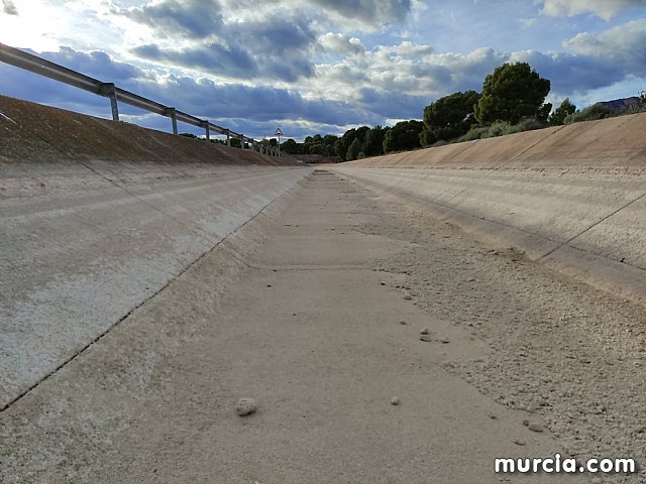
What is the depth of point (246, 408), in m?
1.97
